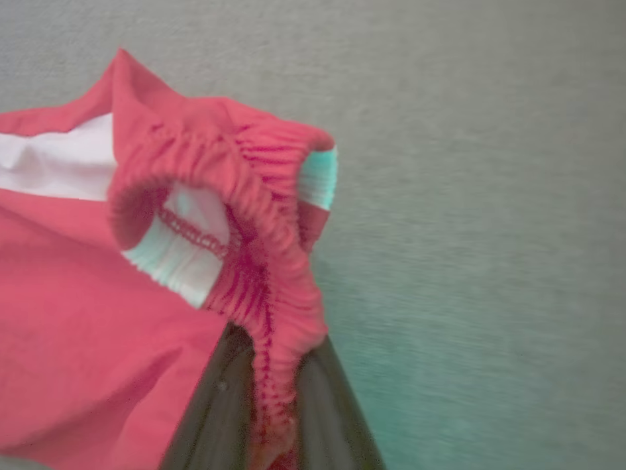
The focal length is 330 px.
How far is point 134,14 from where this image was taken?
0.211 m

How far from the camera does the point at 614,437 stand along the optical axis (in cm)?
13.0

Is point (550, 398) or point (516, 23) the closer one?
point (550, 398)

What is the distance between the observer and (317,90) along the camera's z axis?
0.594 ft

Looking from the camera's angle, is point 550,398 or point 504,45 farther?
point 504,45

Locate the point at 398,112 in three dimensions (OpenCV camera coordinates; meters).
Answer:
(0.042, -0.062, 0.176)

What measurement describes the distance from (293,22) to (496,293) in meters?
0.185

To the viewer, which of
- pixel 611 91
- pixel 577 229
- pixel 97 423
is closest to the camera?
pixel 97 423

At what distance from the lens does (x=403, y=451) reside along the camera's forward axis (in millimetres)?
129

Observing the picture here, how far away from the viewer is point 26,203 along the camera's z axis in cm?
14.5

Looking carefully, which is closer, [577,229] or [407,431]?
[407,431]

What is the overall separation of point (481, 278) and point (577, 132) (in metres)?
0.091

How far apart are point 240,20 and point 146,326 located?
0.188 metres

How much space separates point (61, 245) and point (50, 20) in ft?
0.596

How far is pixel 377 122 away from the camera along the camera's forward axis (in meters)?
0.174

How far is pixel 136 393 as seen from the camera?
4.99 inches

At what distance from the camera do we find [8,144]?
0.491 ft

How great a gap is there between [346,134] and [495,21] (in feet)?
0.375

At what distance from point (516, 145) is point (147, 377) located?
0.200 metres

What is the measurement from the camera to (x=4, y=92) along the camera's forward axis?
190mm

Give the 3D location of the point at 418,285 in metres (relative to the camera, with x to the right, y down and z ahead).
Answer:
(0.046, 0.022, 0.148)

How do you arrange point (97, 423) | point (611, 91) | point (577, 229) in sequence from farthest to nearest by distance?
point (611, 91) > point (577, 229) > point (97, 423)

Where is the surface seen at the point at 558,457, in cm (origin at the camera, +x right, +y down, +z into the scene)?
(9.6, 8.6, 12.8)
